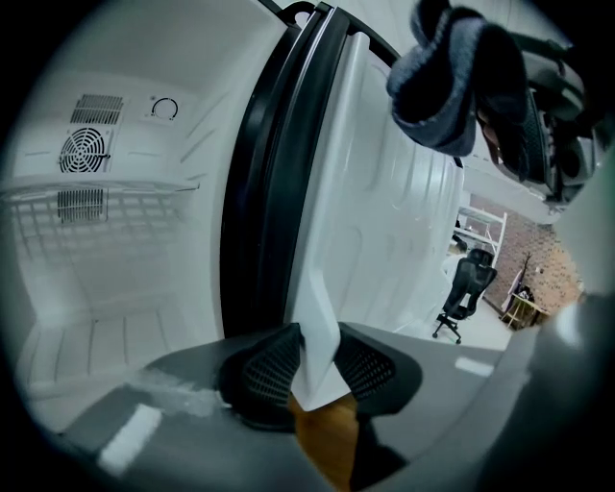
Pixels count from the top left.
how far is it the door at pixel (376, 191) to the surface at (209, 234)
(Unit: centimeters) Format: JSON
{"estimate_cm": 15.1}

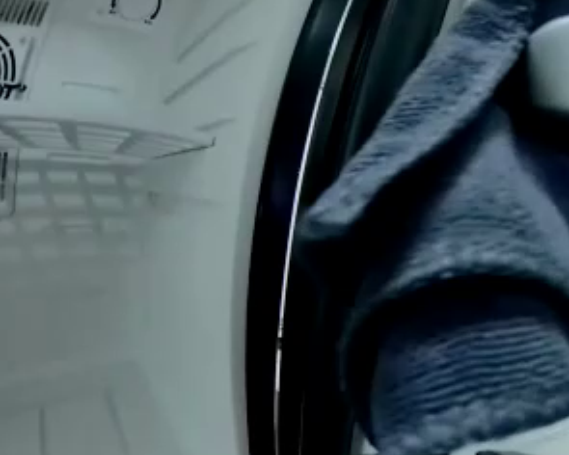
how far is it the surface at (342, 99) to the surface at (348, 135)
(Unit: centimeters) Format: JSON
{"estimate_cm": 1.6}

